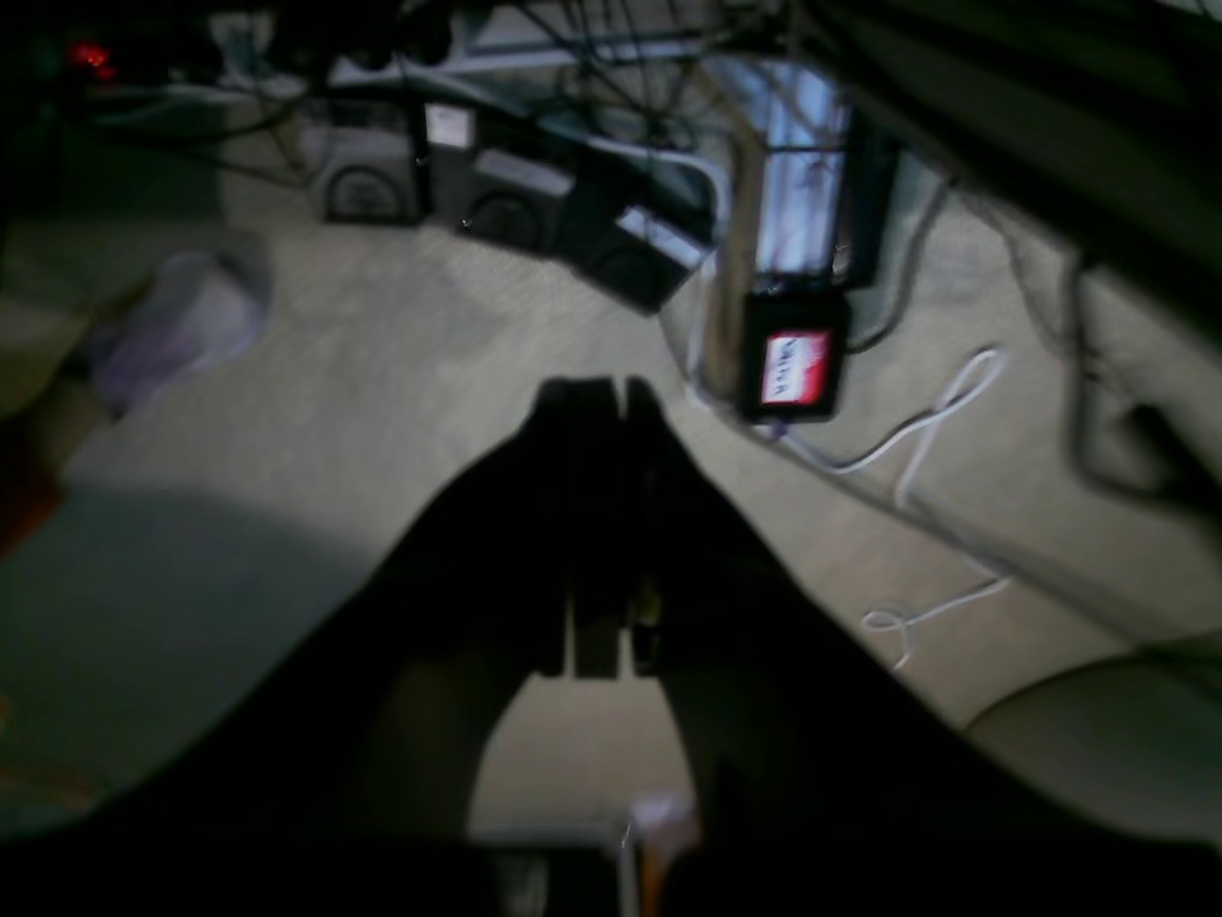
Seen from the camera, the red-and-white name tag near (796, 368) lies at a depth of 0.68 metres.
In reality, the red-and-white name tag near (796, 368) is 0.06 metres wide.
